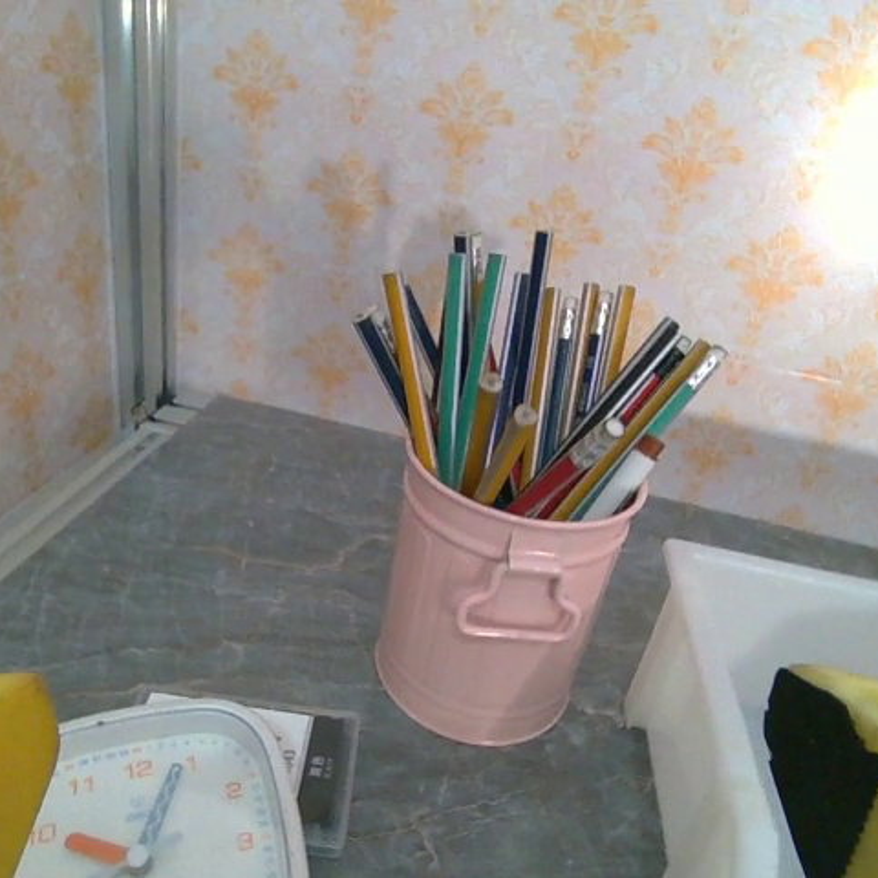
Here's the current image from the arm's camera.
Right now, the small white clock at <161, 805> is 158 mm from the gripper tips.
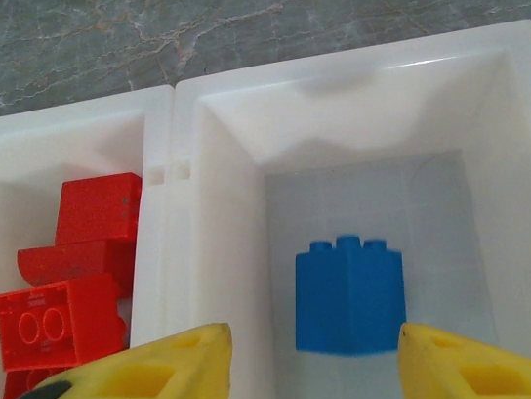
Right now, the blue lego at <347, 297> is 45 mm from the gripper tips.
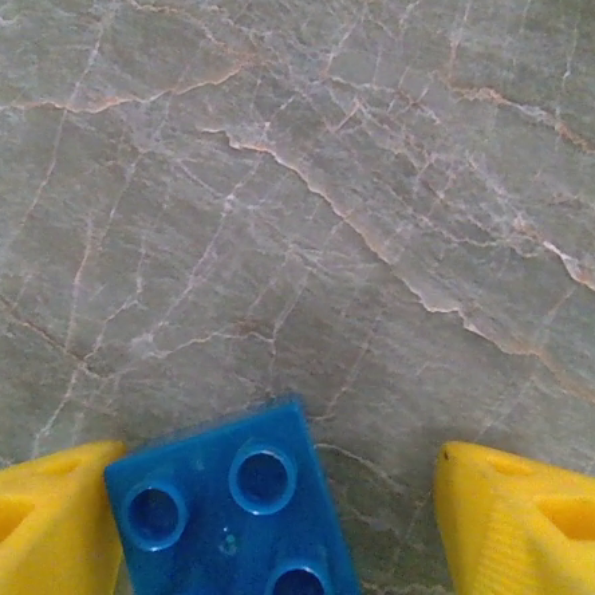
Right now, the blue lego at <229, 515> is 19 mm from the gripper tips.
